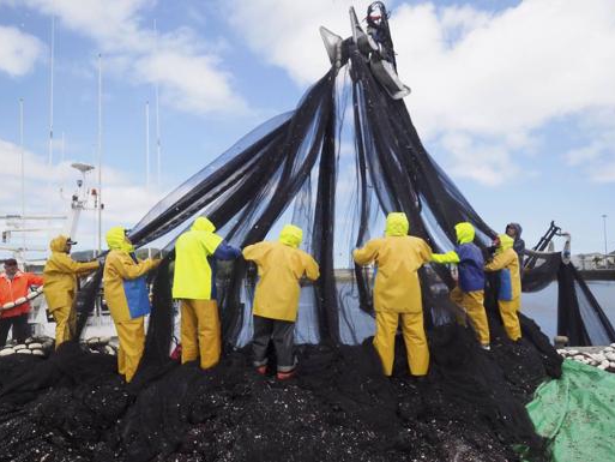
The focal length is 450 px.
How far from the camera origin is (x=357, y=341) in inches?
169

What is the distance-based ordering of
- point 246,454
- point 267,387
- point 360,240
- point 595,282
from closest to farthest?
point 246,454 → point 267,387 → point 360,240 → point 595,282

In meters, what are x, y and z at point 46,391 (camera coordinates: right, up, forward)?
(-2.40, -1.48, 4.14)

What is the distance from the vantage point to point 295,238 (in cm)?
423

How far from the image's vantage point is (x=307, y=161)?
460cm

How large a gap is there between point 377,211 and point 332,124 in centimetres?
107

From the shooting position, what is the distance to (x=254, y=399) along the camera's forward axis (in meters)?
3.56

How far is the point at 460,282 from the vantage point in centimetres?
472

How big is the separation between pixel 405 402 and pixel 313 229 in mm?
1859

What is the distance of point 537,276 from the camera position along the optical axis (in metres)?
6.45

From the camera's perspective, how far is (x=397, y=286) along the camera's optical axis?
4.02 m

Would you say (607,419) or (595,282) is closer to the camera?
(607,419)

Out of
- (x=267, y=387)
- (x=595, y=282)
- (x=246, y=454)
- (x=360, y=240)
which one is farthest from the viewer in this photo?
(x=595, y=282)

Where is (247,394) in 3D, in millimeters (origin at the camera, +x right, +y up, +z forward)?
(-490, -1335, 3671)

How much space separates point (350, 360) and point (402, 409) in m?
0.60

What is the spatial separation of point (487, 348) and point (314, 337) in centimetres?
181

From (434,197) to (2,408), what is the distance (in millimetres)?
4517

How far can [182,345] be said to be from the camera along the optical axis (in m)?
4.36

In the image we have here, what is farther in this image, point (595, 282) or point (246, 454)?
point (595, 282)

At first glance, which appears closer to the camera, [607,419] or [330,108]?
[607,419]

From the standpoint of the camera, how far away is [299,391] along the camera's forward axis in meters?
3.66

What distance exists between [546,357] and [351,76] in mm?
3643

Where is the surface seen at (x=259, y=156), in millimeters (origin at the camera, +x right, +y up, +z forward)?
(-504, 785, 4724)
